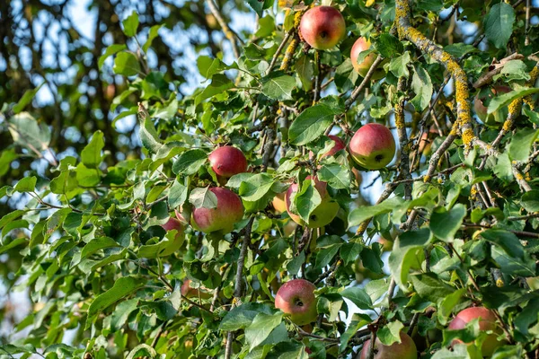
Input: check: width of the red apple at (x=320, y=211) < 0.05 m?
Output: Nope
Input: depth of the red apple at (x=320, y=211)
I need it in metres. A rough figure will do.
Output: 1.4
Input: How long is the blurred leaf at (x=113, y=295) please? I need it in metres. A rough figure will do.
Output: 0.1
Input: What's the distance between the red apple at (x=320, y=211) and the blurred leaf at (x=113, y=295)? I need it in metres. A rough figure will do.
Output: 0.3
